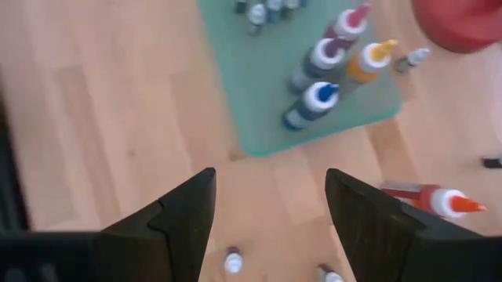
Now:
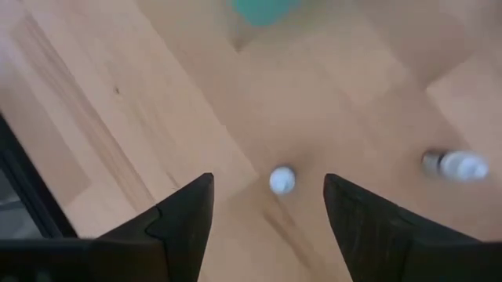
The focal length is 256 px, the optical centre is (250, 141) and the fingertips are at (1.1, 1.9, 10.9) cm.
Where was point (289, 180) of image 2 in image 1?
[240, 266]
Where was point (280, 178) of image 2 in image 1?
[234, 263]
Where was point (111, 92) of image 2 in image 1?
[127, 155]
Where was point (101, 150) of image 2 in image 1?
[98, 195]
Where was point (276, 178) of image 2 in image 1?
[231, 261]
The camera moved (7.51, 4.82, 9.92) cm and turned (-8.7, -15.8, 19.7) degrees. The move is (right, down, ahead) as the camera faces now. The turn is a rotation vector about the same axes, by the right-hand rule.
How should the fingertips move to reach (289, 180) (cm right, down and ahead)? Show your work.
Match in image 1: (240, 266)
Lens distortion: small
With the camera's turn undone = (240, 266) rotated by (8.7, 15.8, -19.7) degrees = (345, 210)
Disparity in x = 345 − 289 = 56 px
Pixels from centre = 345 − 250 = 95 px
Depth = (focal length × move right − pixels from centre × move ahead) / disparity = (256 × 7.51 − 95 × 9.92) / 56 = (1922.56 − 942.4) / 56 = 980.16 / 56 = 17.5 cm
Right of the camera = (x − centre x) × depth / focal length = (289 − 250) × 17.5 / 256 = 2.7 cm
Down from the camera = (y − centre y) × depth / focal length = (180 − 141) × 17.5 / 256 = 2.7 cm
Offset = (right, down, depth) − fingertips = (2.7, 2.7, 17.5) − (1.1, 1.9, 10.9) = (1.6, 0.8, 6.6) cm
Is that point where the fingertips would close? no
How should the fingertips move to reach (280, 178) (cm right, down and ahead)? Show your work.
Match in image 1: (234, 263)
Lens distortion: small
With the camera's turn undone = (234, 263) rotated by (8.7, 15.8, -19.7) degrees = (338, 209)
Disparity in x = 338 − 280 = 58 px
Pixels from centre = 338 − 250 = 88 px
Depth = (focal length × move right − pixels from centre × move ahead) / disparity = (256 × 7.51 − 88 × 9.92) / 58 = (1922.56 − 872.96) / 58 = 1049.6 / 58 = 18.1 cm
Right of the camera = (x − centre x) × depth / focal length = (280 − 250) × 18.1 / 256 = 2.1 cm
Down from the camera = (y − centre y) × depth / focal length = (178 − 141) × 18.1 / 256 = 2.6 cm
Offset = (right, down, depth) − fingertips = (2.1, 2.6, 18.1) − (1.1, 1.9, 10.9) = (1.0, 0.7, 7.2) cm
Is that point where the fingertips would close? no
